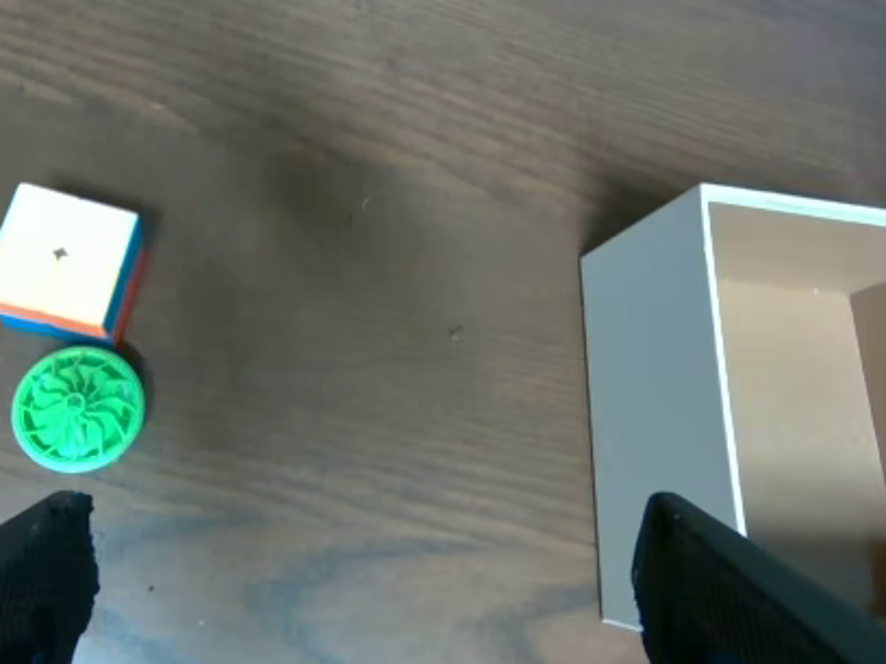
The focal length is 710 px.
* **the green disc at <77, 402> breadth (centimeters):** 5.1
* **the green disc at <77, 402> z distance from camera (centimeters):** 28.7
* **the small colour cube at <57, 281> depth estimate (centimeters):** 27.7
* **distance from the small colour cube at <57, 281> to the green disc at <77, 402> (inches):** 2.0
